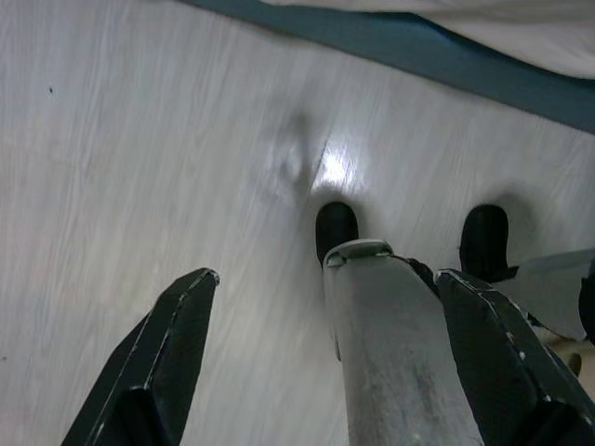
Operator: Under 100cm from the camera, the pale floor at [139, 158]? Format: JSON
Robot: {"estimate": true}
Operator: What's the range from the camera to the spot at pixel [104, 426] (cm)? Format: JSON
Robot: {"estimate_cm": 6}
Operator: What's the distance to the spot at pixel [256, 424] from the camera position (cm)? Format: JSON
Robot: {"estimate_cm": 68}
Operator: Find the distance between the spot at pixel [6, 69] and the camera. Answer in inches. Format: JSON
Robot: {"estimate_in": 24}
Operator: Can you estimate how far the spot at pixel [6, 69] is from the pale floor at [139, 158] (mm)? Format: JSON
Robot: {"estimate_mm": 255}
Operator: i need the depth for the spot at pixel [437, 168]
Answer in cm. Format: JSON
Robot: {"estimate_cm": 60}
